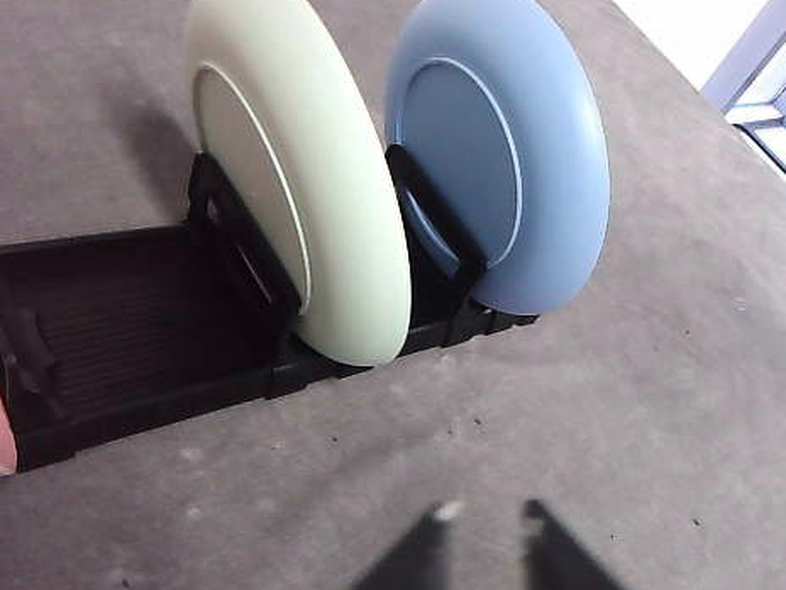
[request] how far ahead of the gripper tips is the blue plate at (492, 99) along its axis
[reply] ~31.1 cm
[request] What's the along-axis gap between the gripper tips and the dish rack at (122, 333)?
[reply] ~27.3 cm
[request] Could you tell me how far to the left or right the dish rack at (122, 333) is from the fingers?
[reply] 19.1 cm to the left
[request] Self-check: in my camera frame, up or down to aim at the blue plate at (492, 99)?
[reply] up
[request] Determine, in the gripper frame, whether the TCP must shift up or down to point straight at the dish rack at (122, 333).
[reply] down
